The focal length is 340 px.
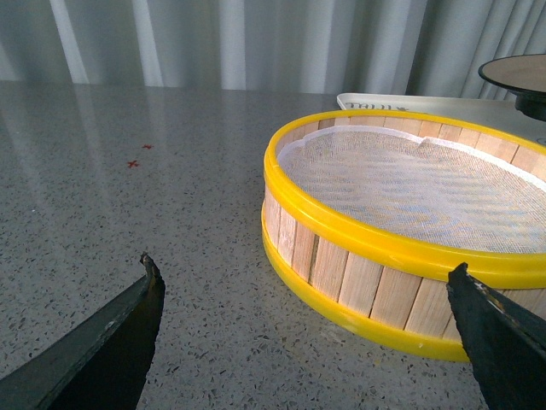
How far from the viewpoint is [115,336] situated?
73mm

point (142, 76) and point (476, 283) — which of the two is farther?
point (142, 76)

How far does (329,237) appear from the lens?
6.66 inches

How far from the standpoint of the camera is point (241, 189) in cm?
32.4

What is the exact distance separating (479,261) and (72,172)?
0.35 metres

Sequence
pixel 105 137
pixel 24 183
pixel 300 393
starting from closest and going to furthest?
1. pixel 300 393
2. pixel 24 183
3. pixel 105 137

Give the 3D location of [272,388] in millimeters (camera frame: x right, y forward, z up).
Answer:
(0, 161, -85)

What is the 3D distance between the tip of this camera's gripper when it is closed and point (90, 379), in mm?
58

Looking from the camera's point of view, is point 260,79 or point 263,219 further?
point 260,79

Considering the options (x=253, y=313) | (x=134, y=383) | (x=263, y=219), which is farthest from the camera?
(x=263, y=219)

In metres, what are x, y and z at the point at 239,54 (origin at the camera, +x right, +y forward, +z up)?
(-0.062, 0.624, 0.286)

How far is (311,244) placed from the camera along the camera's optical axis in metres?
0.18

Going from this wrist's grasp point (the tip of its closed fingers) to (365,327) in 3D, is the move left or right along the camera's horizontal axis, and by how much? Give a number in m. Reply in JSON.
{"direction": "right", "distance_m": 0.040}

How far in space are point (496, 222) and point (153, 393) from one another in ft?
0.80

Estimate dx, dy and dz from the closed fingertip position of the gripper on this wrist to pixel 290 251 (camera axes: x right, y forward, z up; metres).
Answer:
(0.002, 0.100, -0.003)

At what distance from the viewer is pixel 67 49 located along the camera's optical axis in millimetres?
612

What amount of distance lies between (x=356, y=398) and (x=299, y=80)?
619mm

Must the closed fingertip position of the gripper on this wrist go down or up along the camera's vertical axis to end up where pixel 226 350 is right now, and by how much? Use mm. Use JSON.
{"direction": "down", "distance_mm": 52}

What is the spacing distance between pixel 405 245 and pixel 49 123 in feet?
1.62

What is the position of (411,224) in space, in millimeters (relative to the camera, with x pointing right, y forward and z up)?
(96, 235, -10)

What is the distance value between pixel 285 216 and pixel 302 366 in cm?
7.9

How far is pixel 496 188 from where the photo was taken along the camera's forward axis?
0.28 meters

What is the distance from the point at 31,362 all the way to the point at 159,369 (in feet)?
0.37

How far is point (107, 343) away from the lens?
0.231 feet

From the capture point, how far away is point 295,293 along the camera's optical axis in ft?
0.68

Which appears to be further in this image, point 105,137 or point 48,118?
point 48,118

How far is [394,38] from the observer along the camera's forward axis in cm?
60.8
